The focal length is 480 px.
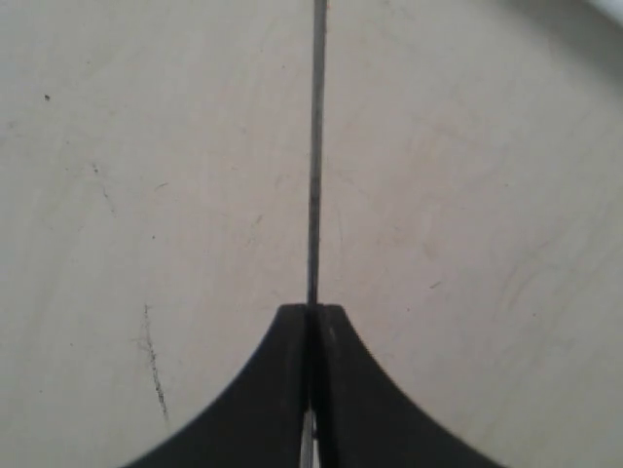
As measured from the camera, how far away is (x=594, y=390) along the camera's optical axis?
0.723 ft

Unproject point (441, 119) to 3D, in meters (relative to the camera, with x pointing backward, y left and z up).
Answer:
(-0.192, -0.053, 0.037)

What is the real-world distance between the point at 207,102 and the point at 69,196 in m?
0.079

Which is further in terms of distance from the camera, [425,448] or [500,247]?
[500,247]

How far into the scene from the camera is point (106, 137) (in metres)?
0.209

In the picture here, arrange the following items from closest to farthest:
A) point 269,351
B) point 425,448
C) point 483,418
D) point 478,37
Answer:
point 425,448 < point 269,351 < point 478,37 < point 483,418

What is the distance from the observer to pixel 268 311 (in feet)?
0.741

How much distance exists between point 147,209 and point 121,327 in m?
0.064

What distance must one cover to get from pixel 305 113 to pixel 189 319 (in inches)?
4.46

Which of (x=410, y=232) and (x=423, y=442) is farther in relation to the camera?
(x=410, y=232)

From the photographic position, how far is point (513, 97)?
18.7cm

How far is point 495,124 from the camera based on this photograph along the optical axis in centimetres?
19.0

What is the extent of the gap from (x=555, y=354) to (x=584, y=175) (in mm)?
82

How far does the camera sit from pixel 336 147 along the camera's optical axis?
0.655 ft

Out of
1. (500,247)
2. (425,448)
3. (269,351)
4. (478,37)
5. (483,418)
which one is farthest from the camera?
(483,418)

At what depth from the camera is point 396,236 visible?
209mm

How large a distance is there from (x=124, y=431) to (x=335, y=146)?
0.618ft

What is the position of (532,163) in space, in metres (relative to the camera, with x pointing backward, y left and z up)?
(-0.193, -0.089, 0.020)

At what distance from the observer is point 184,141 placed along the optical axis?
0.206m

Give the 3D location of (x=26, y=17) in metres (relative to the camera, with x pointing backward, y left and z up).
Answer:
(-0.197, 0.115, 0.079)

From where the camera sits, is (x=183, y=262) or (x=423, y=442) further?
(x=183, y=262)

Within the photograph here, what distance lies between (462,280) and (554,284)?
0.124ft

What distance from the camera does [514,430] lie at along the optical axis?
0.757 ft
